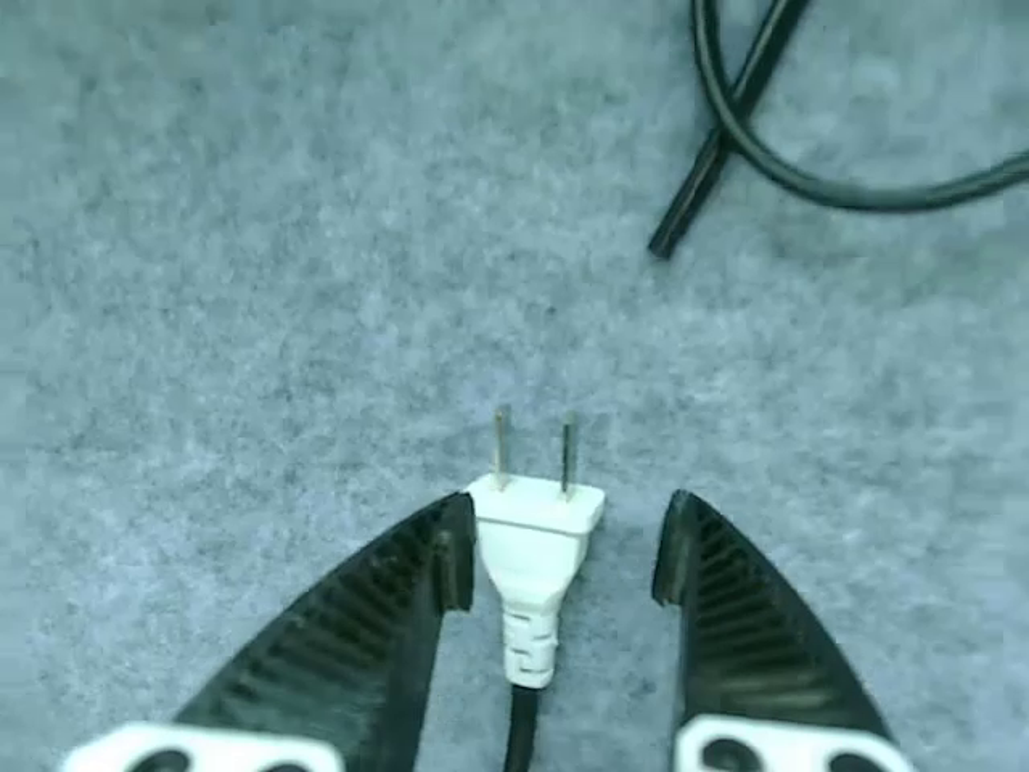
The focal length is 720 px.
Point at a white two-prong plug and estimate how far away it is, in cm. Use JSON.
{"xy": [534, 521], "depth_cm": 12.7}
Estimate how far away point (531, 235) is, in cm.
12.9
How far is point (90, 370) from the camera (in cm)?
16.7
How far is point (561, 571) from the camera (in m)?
0.127
